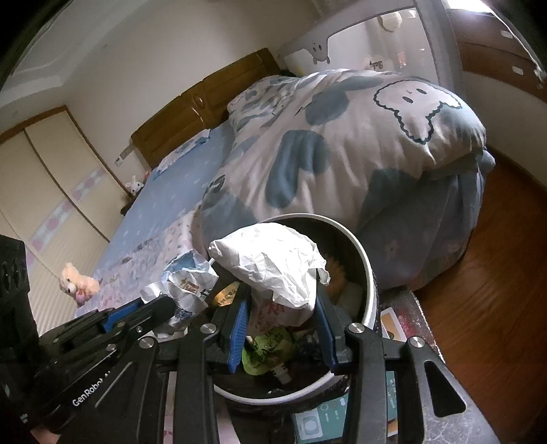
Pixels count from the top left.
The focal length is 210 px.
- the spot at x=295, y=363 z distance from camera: 0.23 meters
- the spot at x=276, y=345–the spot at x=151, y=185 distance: 1.76 meters
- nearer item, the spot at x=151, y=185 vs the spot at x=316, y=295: the spot at x=316, y=295
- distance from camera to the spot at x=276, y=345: 0.24 meters
